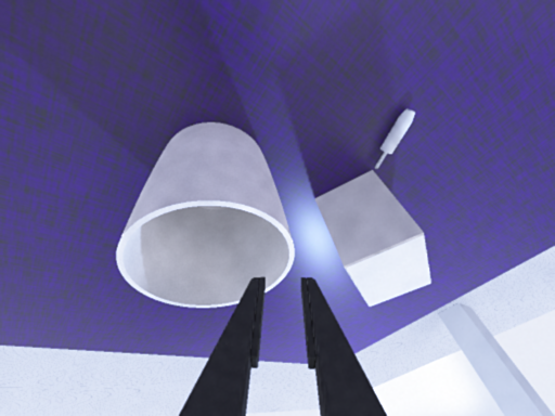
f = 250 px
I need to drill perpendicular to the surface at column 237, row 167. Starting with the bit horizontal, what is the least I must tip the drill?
2 degrees.
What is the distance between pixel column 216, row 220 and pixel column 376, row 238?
13 centimetres.
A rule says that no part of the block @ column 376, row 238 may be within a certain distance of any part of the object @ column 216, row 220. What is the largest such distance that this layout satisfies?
5 centimetres.
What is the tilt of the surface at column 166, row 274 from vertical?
1 degree.
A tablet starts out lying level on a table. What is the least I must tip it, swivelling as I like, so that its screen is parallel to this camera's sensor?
42 degrees.
